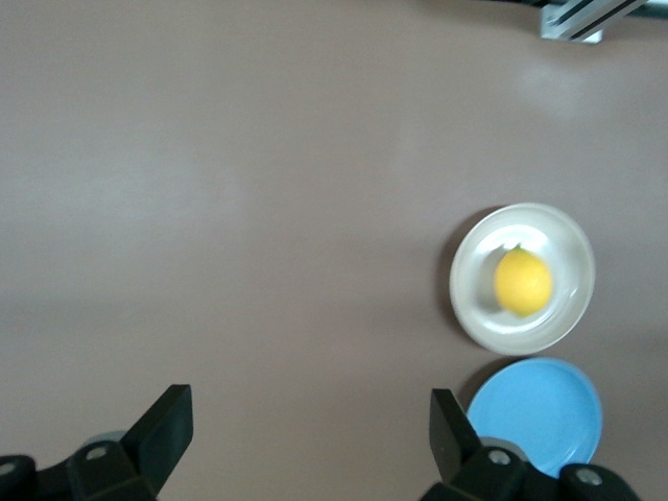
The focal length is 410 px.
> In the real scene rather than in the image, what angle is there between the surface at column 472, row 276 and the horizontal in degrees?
5 deg
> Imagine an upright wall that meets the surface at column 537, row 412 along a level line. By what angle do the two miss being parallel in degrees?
89 deg
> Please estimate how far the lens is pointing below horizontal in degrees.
83 deg
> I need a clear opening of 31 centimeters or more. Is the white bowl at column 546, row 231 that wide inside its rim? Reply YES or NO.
NO
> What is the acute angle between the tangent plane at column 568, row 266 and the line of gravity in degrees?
74 deg
